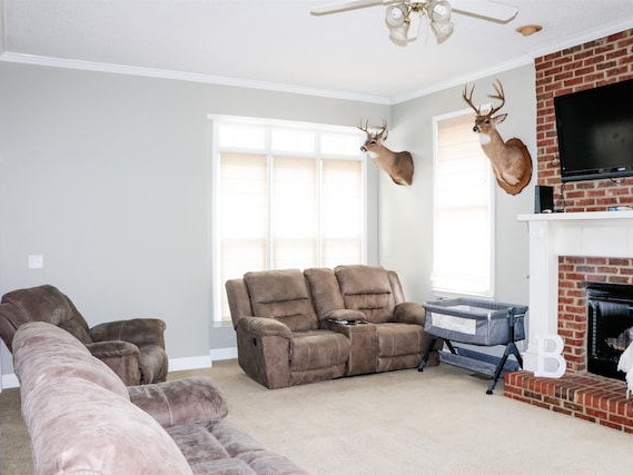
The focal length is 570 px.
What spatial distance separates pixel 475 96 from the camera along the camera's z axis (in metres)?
5.57

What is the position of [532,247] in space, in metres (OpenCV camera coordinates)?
(1.78, 0.08, 4.69)

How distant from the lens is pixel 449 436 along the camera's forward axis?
368cm

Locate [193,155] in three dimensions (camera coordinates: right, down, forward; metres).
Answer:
(-1.23, -0.82, 5.72)

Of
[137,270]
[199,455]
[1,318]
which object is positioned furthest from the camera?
[137,270]

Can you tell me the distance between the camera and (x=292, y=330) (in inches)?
213

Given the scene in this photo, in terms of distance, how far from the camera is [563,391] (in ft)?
13.5

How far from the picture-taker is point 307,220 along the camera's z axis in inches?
256

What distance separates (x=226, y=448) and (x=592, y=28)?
13.1 feet

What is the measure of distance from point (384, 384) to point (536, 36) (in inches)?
123

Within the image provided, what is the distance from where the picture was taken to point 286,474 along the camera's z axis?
2024 millimetres

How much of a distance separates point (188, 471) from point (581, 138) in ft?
13.2

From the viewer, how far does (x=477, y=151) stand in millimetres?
5525

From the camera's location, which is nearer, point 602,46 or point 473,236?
point 602,46

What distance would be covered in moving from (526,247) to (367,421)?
2188mm

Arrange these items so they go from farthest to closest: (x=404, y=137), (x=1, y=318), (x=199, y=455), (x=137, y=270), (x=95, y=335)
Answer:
1. (x=404, y=137)
2. (x=137, y=270)
3. (x=95, y=335)
4. (x=1, y=318)
5. (x=199, y=455)

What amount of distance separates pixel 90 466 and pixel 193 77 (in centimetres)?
509

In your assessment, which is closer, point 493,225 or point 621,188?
point 621,188

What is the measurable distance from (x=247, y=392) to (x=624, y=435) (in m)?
2.80

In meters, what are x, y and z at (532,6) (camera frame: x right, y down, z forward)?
(1.46, -1.57, 3.85)

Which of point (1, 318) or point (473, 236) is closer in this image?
point (1, 318)

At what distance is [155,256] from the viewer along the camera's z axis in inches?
218

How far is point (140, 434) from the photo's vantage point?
1.25 meters
